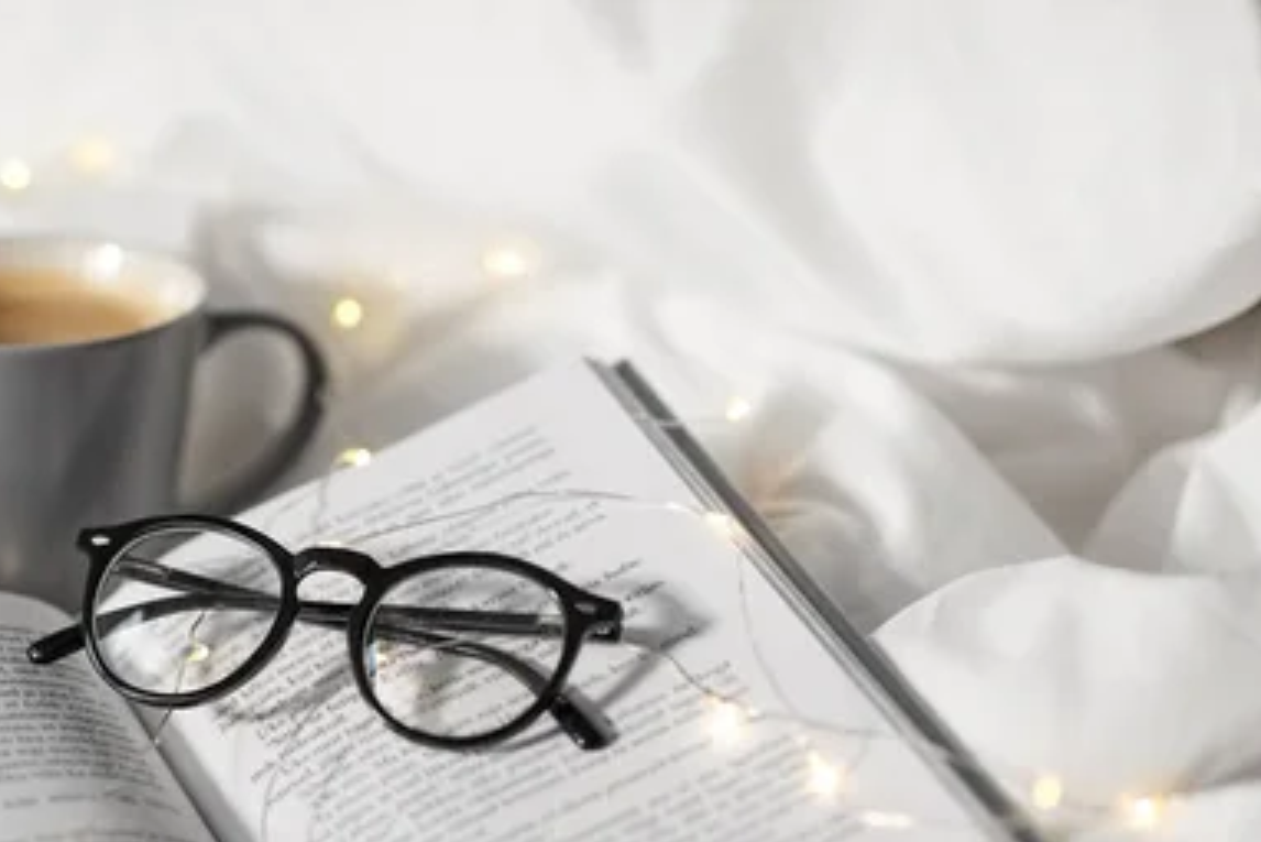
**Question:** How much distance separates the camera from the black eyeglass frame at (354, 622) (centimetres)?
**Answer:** It's about 77.1 centimetres away.

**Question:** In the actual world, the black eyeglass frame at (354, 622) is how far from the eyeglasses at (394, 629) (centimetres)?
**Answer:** About 1.3 centimetres, straight-line.

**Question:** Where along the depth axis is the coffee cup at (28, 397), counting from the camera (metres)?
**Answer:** Looks like 0.834 metres.

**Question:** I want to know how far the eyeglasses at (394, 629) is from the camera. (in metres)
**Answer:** Depth: 0.780 metres.

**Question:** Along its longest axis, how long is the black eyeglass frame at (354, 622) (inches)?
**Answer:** Maybe 5.0 inches.

